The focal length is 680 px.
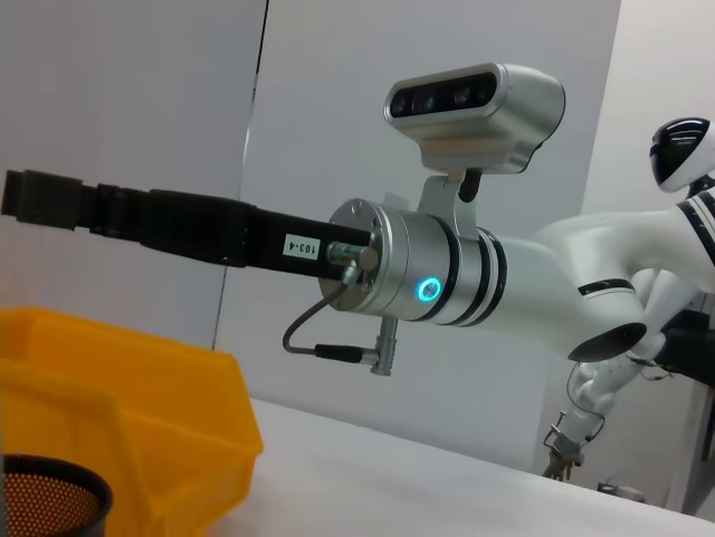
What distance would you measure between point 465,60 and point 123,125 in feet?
1.232

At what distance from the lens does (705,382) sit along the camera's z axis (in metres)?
1.790

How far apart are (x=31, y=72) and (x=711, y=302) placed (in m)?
1.828

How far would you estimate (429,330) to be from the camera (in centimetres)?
78.4

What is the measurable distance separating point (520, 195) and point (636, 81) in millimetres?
1730

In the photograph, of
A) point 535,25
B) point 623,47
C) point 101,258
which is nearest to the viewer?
point 101,258

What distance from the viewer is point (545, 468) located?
2.133 meters

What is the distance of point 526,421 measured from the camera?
2.499 feet

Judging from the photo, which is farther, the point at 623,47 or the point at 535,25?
the point at 623,47

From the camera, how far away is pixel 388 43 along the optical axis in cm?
78.1

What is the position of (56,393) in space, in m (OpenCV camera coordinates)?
(-0.163, 0.068, 0.381)

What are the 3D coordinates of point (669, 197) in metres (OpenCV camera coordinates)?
(1.050, -0.243, 2.259)

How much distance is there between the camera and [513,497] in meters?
0.646

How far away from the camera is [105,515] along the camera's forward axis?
268 millimetres

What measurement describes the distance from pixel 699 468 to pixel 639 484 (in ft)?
1.420

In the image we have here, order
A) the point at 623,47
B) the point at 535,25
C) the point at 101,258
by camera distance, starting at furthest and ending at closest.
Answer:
the point at 623,47 → the point at 535,25 → the point at 101,258

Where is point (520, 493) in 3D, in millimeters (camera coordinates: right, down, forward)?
(163, 214, 659)

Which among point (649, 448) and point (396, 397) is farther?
point (649, 448)

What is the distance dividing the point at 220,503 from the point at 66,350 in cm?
18.4

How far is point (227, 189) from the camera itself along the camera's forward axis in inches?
32.65

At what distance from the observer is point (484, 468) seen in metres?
0.714

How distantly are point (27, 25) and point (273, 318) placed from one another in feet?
1.406

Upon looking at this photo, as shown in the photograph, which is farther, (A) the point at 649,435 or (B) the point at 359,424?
(A) the point at 649,435
